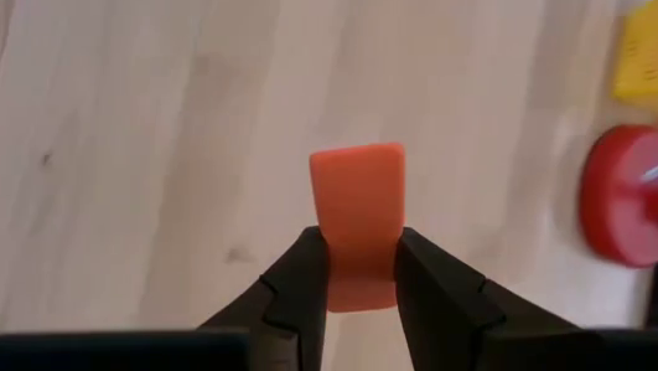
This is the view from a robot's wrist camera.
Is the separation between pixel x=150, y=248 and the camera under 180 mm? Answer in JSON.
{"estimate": false}
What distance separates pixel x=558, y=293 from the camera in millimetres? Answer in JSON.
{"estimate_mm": 399}
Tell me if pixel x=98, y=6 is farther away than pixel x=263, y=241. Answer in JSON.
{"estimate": false}
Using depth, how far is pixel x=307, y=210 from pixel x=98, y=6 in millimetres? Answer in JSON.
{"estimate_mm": 179}
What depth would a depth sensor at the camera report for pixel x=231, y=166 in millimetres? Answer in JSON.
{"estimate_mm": 263}
